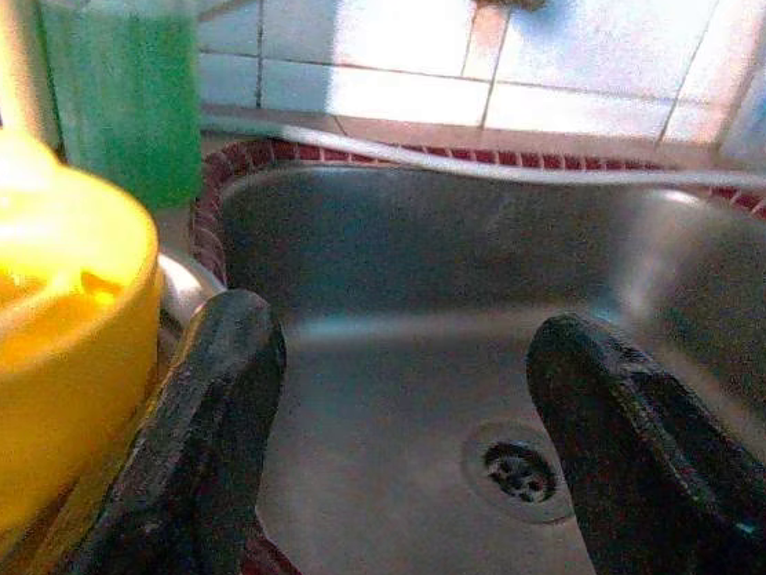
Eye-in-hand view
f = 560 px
Say the depth of the yellow bowl. Report lengths in mm. Tell me briefly.
Close to 97 millimetres.
Say the depth of the drain at (518, 469). Report lengths in mm. Tell me briefly.
Close to 377 millimetres.
Grasp planning: width of the drain at (518, 469) (mm)? Tell me briefly.
Something like 48 millimetres.
